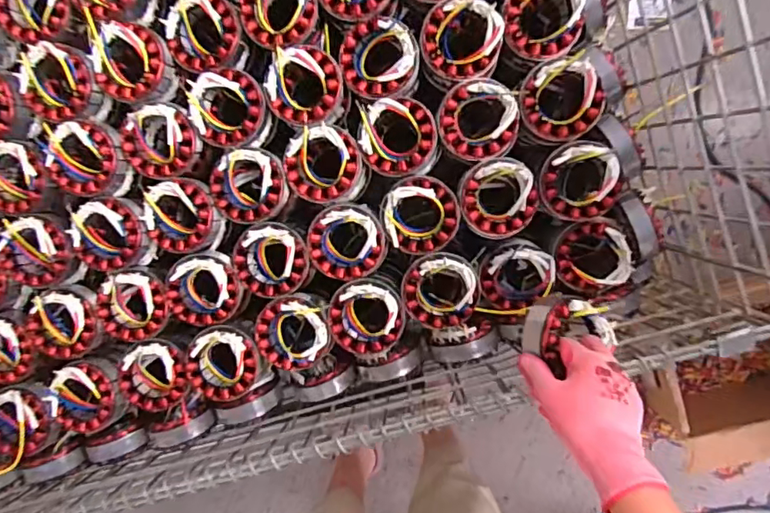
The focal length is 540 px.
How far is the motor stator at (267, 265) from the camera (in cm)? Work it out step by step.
Endpoints: (233, 261), (310, 261)
Physical span ≈ 9.1 cm
Apparent span = 310 - 233 = 77 px
Distance from the camera = focal length * physical span / apparent span = 540 * 9.1 / 77 = 63.8 cm
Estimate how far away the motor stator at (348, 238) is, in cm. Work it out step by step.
Endpoints: (308, 243), (387, 243)
Physical span ≈ 9.2 cm
Apparent span = 387 - 308 = 79 px
Distance from the camera = focal length * physical span / apparent span = 540 * 9.2 / 79 = 62.9 cm
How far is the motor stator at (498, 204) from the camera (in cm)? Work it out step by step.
Endpoints: (498, 158), (498, 241)
Physical span ≈ 9.3 cm
Apparent span = 241 - 158 = 83 px
Distance from the camera = focal length * physical span / apparent span = 540 * 9.3 / 83 = 60.5 cm
